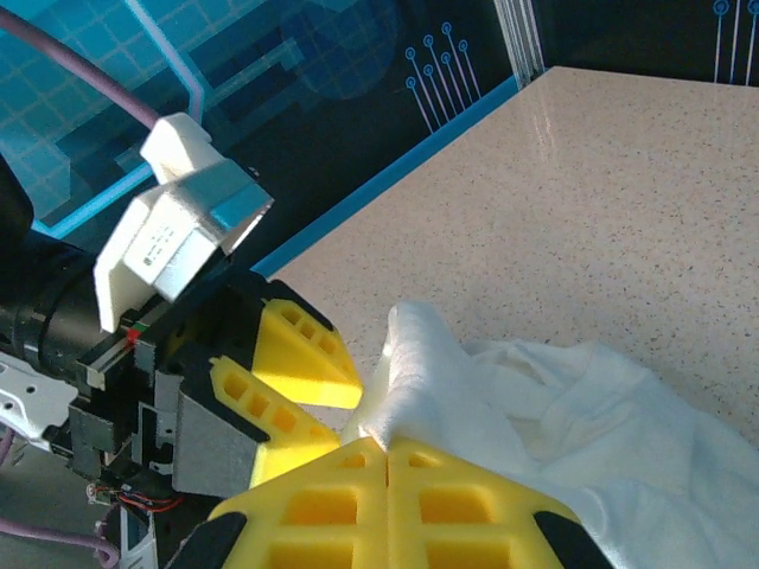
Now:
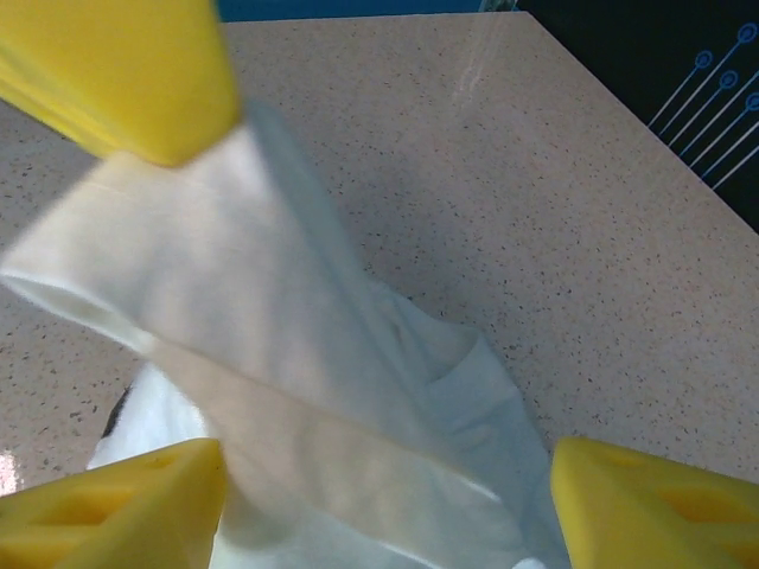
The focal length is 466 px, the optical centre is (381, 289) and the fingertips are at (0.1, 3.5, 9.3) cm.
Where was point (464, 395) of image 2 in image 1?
[599, 392]
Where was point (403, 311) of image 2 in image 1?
[532, 352]
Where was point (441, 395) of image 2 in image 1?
[579, 399]
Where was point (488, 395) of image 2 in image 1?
[619, 384]
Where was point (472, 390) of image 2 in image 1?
[604, 385]
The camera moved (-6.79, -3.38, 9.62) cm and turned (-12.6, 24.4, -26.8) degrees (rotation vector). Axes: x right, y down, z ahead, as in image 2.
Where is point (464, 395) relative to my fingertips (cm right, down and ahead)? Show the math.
Same point in image 1: (599, 392)
Lens distortion: small
Without the rotation = (599, 392) rotated by (12.6, -24.4, 26.8) degrees = (351, 320)
Parallax in x = 351 - 464 = -113 px
Pixels from centre = 351 - 381 = -30 px
Depth = (focal length × move right - pixels from centre × move ahead) / parallax = (466 × (-6.79) - (-30) × 9.62) / (-113) = (-3164.14 - (-288.6)) / (-113) = -2875.54 / (-113) = 25.4 cm
Right of the camera = (x - centre x) × depth / focal length = (464 - 381) × 25.4 / 466 = 4.5 cm
Down from the camera = (y - centre y) × depth / focal length = (395 - 289) × 25.4 / 466 = 5.8 cm
Offset = (right, down, depth) - fingertips = (4.5, 5.8, 25.4) - (0.1, 3.5, 9.3) = (4.4, 2.3, 16.1) cm
Between the fingers? no
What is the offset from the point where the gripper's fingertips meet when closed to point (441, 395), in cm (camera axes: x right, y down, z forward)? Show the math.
Same point in image 1: (579, 399)
Lens distortion: small
Without the rotation = (579, 399) rotated by (12.6, -24.4, 26.8) degrees = (332, 319)
Parallax in x = 332 - 441 = -109 px
Pixels from centre = 332 - 381 = -49 px
Depth = (focal length × move right - pixels from centre × move ahead) / parallax = (466 × (-6.79) - (-49) × 9.62) / (-109) = (-3164.14 - (-471.38)) / (-109) = -2692.76 / (-109) = 24.7 cm
Right of the camera = (x - centre x) × depth / focal length = (441 - 381) × 24.7 / 466 = 3.2 cm
Down from the camera = (y - centre y) × depth / focal length = (395 - 289) × 24.7 / 466 = 5.6 cm
Offset = (right, down, depth) - fingertips = (3.2, 5.6, 24.7) - (0.1, 3.5, 9.3) = (3.1, 2.1, 15.4) cm
Between the fingers? no
